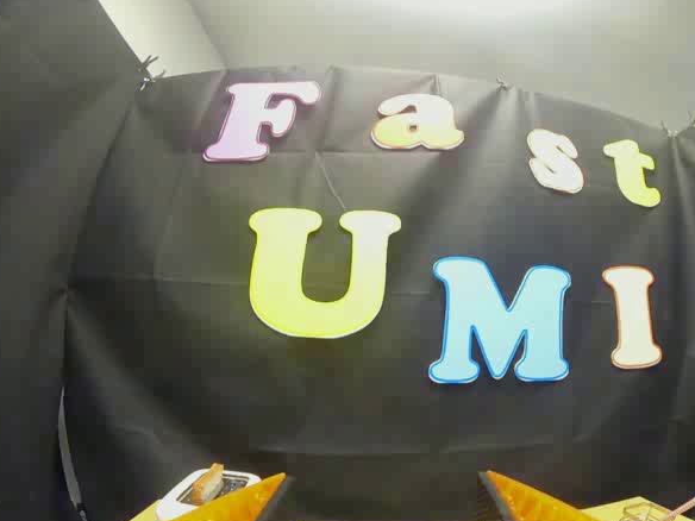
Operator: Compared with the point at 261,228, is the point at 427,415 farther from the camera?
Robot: Nope
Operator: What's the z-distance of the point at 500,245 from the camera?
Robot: I'd estimate 838 millimeters.
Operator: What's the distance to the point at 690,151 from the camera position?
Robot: I'd estimate 944 millimeters.
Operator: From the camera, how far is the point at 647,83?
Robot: Roughly 1133 millimeters from the viewpoint.
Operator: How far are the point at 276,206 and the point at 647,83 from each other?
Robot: Best guess: 1626 millimeters.
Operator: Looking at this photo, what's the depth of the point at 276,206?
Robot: The depth is 865 millimeters.
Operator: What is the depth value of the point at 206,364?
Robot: Looks like 729 millimeters.
